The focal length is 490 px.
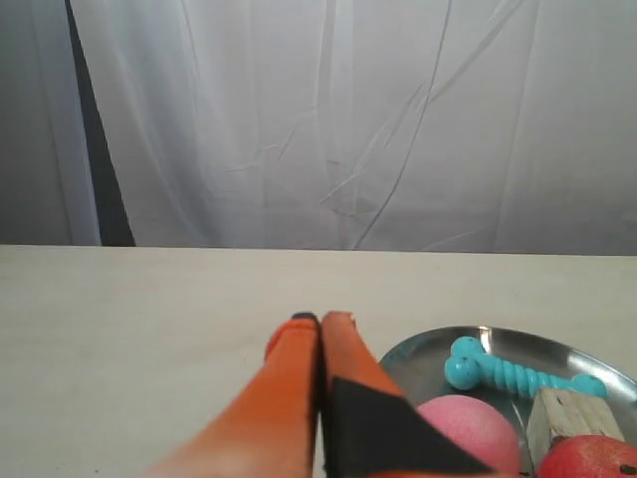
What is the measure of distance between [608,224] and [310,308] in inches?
24.09

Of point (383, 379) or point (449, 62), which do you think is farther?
point (449, 62)

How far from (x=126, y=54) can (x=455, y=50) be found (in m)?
0.490

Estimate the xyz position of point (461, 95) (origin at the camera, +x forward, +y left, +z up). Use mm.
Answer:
(767, -225, 190)

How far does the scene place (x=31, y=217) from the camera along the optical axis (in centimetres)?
103.2

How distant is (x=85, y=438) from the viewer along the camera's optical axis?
0.381 meters

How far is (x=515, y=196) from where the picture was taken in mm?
835

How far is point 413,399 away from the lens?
16.96 inches

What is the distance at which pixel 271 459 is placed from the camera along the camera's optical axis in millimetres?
62

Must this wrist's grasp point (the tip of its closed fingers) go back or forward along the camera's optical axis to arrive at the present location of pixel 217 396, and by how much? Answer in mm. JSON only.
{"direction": "forward", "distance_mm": 307}

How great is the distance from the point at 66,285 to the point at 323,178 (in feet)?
1.348

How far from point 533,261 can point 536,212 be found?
0.165 metres

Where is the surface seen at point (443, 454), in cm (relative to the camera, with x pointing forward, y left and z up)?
(6.4, -1.6, -3.1)

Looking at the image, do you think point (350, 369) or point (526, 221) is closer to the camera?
point (350, 369)

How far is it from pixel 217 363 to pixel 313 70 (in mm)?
459

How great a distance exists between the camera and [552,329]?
0.555 m

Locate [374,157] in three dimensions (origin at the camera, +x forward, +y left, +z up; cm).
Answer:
(80.6, -9.6, 9.8)

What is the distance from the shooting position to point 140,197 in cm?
84.0

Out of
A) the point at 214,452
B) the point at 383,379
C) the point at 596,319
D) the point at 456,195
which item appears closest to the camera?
the point at 214,452

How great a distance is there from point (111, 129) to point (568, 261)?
730 millimetres

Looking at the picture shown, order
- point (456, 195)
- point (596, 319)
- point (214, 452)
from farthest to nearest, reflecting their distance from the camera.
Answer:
point (456, 195)
point (596, 319)
point (214, 452)

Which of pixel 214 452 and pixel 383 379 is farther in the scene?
pixel 383 379

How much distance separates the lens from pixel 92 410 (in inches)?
16.01

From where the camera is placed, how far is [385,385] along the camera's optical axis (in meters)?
0.083

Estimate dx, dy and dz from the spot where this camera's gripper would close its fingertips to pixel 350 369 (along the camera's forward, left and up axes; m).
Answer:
(-0.032, -0.004, 0.004)

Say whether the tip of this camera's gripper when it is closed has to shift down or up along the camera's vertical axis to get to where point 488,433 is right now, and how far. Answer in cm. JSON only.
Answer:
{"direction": "down", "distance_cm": 10.7}

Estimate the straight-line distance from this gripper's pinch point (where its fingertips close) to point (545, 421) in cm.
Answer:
31.7
